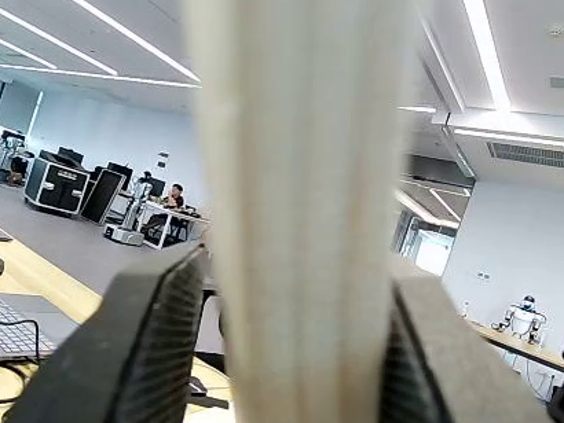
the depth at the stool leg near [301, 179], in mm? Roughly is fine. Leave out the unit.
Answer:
57
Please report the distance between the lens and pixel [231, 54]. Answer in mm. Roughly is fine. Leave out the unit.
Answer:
53
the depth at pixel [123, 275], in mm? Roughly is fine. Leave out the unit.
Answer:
74
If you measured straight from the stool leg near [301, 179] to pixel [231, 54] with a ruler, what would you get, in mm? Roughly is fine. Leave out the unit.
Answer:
18
